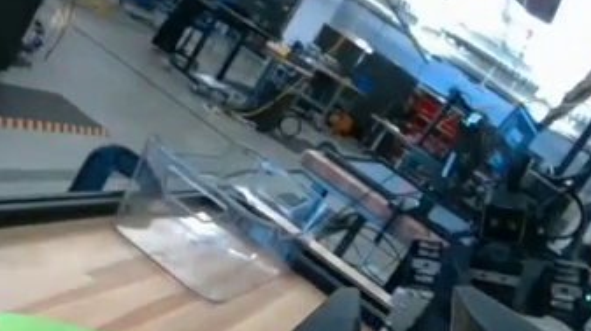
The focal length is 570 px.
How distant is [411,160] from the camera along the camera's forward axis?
8.400 ft

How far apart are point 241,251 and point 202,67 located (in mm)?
4842

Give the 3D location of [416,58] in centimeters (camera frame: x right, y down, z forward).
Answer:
(101.2, -88.4, 472.8)

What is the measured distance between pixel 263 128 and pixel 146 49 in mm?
1290

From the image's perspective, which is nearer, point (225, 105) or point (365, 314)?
point (365, 314)

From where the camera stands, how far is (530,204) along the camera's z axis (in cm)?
56.9

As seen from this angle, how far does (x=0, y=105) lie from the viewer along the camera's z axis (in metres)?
2.917

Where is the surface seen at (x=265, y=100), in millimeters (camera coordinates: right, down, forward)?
(-242, -554, 5074)

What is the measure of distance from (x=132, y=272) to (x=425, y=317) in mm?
377

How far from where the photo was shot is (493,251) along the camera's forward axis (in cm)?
56.3

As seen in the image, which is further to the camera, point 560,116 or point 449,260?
point 560,116

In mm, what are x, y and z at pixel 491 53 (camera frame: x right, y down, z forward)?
(1588, -906, 4525)

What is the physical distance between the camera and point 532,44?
14.493 feet

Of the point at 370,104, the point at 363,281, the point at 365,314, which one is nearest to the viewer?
the point at 365,314

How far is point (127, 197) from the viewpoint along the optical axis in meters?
0.602

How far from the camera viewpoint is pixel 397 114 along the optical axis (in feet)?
15.509

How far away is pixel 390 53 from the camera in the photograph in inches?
188.57

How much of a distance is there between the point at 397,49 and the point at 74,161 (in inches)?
113.66

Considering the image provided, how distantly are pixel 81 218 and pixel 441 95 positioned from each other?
432.7cm

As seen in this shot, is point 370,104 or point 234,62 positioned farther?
point 234,62

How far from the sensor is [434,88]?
4658 mm

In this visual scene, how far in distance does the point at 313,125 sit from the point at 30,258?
4.492 metres

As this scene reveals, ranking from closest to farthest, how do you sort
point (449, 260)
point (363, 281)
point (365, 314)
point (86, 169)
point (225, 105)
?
point (449, 260), point (86, 169), point (365, 314), point (363, 281), point (225, 105)
